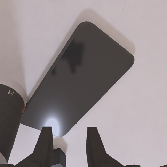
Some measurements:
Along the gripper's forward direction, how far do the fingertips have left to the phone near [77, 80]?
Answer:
~62 mm
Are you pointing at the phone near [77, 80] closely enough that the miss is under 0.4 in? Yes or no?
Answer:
no
